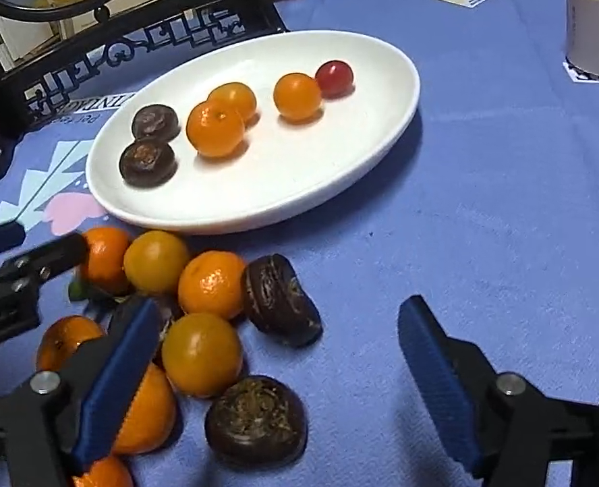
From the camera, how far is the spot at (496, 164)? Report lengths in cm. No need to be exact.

24

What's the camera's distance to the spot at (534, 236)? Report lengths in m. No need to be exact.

0.19

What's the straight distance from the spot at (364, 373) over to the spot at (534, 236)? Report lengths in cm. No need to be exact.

11

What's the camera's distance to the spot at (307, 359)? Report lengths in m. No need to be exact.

0.19

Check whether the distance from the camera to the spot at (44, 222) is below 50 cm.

yep

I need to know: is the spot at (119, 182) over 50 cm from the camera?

nope

